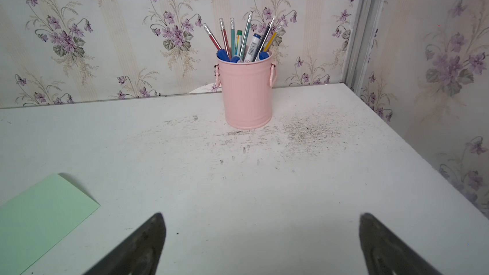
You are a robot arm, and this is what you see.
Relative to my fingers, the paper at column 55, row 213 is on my left.
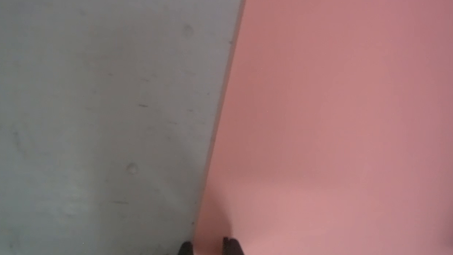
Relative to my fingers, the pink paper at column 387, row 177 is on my right.
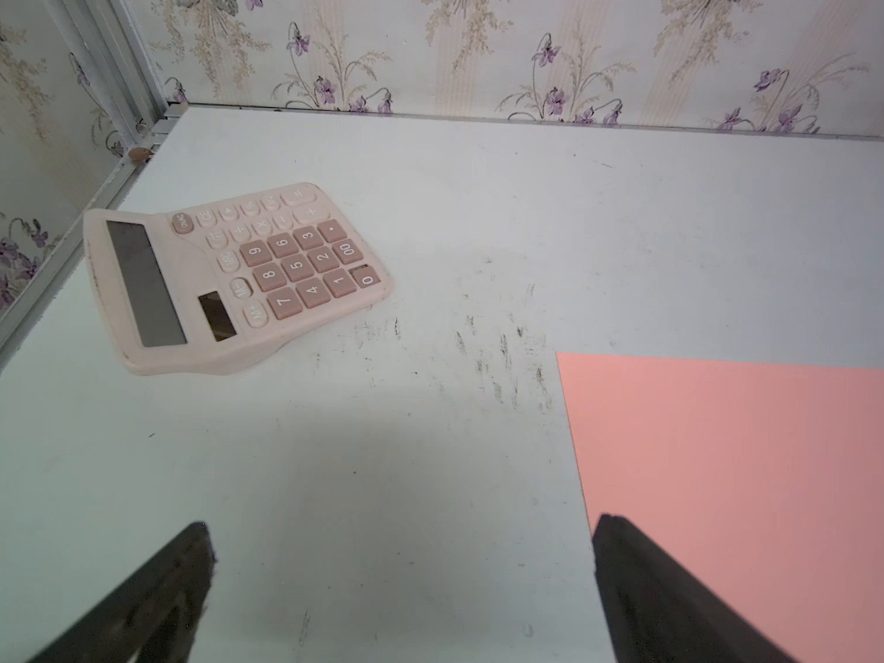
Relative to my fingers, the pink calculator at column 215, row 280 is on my left.
